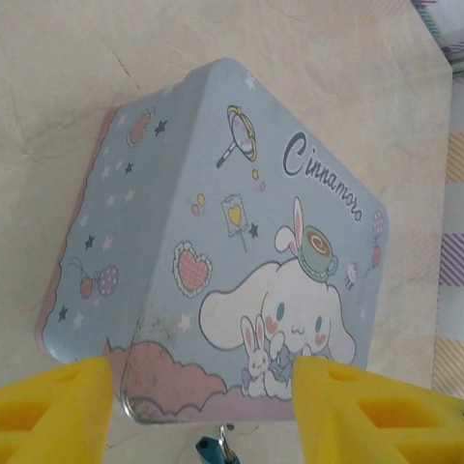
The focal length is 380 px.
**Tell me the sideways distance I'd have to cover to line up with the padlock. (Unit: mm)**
Right by 7 millimeters.

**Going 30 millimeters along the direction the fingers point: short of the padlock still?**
Yes.

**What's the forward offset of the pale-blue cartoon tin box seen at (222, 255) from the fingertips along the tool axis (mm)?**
48 millimeters.

